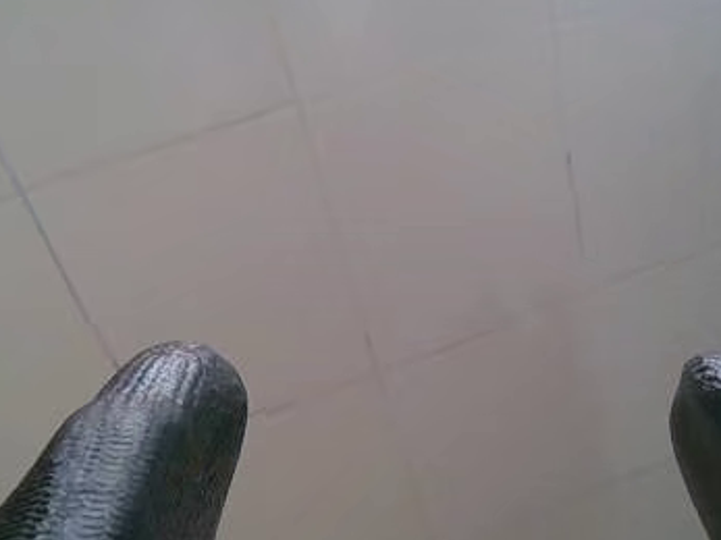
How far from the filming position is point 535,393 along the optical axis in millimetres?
793

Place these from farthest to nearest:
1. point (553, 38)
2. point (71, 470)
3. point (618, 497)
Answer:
point (618, 497), point (553, 38), point (71, 470)

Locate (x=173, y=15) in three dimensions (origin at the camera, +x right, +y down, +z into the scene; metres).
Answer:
(-0.117, -0.159, 0.547)

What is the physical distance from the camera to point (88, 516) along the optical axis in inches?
2.56

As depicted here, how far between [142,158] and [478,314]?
0.306 meters

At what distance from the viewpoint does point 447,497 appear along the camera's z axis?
0.833 meters

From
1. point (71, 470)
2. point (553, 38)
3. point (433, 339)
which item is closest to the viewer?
point (71, 470)

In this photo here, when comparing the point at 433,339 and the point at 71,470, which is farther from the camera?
the point at 433,339

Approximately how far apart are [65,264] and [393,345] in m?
0.268

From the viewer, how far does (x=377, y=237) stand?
0.663 m

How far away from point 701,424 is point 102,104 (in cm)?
52.8

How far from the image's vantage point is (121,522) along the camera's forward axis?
0.066 meters

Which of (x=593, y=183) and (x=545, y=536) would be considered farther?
(x=545, y=536)

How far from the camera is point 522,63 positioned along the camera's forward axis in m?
0.617

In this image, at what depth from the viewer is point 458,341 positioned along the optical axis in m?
0.738

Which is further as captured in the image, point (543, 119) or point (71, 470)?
point (543, 119)

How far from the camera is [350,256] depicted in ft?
2.183

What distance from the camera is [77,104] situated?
0.561m

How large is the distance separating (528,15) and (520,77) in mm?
45

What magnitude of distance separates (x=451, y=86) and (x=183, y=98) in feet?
0.613

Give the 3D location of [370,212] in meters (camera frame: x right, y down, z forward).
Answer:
(0.008, -0.043, 0.649)

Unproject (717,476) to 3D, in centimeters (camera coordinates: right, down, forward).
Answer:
(3.9, 2.3, 9.0)

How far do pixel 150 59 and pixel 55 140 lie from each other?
83mm
